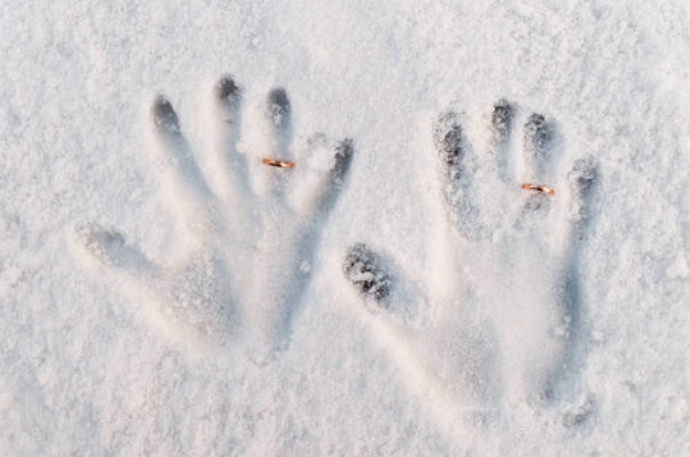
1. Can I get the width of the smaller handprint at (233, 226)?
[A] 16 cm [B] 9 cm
[A]
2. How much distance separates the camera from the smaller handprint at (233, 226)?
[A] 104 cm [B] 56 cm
[B]
